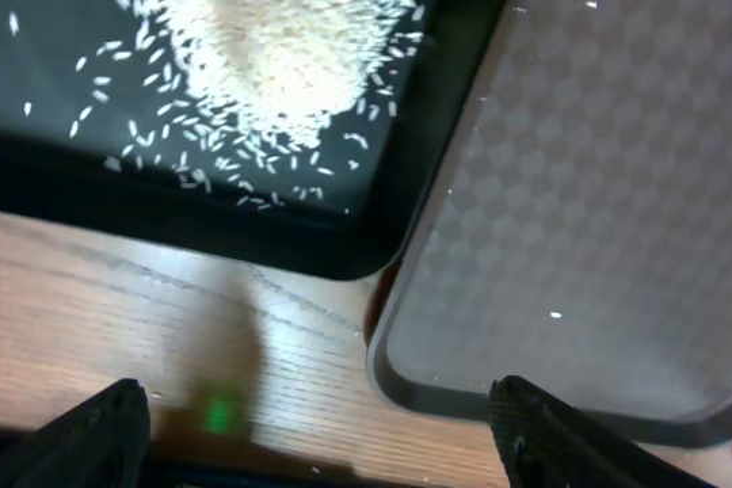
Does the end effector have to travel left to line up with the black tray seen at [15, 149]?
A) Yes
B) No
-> A)
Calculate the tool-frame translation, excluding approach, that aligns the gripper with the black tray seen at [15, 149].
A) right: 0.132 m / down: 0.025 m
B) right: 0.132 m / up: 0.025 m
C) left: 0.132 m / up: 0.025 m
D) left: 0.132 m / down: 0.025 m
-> C)
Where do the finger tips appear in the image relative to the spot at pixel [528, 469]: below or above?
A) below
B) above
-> B)
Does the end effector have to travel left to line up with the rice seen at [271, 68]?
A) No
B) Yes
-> B)
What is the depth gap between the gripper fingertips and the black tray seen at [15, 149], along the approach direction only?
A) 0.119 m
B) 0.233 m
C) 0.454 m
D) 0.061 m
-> A)
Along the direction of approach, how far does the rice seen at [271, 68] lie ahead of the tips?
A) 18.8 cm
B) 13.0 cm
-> B)
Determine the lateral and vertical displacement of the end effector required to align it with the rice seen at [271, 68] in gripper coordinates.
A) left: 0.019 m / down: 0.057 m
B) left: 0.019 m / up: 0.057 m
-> B)
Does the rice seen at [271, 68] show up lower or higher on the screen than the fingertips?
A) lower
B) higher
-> B)
